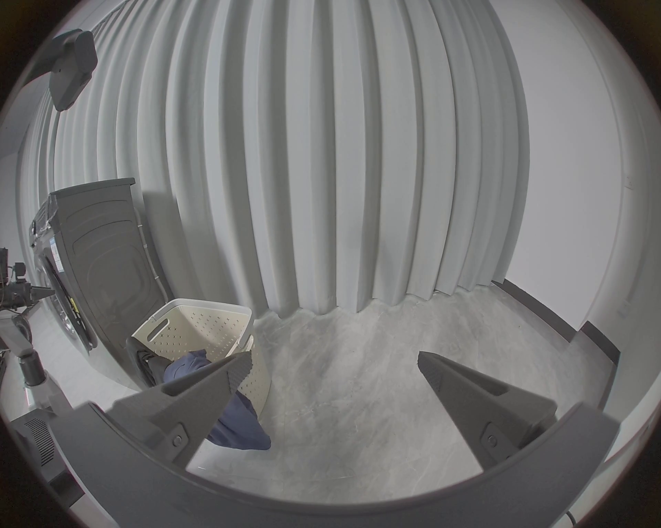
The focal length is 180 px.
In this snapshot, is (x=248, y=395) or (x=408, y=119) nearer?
(x=248, y=395)

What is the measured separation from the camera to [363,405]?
519 millimetres

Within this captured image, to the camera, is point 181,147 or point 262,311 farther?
point 262,311

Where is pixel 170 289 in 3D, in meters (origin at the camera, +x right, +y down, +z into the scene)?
(-0.860, 0.140, 0.755)

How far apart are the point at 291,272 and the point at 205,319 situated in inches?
17.82

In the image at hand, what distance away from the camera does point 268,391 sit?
55.2 cm

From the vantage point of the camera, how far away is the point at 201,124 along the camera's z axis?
0.565 m

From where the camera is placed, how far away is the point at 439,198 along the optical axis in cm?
78.2

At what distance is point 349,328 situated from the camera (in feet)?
2.902

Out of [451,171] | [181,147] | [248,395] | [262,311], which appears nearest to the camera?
[248,395]

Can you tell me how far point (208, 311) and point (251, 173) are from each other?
1.854 feet

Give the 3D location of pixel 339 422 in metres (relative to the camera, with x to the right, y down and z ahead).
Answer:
(0.027, 0.521, 0.468)

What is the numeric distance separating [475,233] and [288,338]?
1237 millimetres

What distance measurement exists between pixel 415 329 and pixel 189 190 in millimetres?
1269

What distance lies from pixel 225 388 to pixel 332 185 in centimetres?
78.3

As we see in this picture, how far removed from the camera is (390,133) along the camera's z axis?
26.30 inches

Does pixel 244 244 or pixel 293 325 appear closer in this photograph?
pixel 244 244

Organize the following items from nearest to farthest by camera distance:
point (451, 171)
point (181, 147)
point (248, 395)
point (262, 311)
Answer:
point (248, 395) < point (181, 147) < point (451, 171) < point (262, 311)

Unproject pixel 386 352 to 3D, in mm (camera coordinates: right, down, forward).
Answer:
(247, 397, 728)

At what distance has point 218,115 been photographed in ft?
1.638

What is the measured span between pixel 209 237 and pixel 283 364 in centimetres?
68.5

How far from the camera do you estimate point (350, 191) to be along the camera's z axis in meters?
0.734

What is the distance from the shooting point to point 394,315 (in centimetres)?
95.3
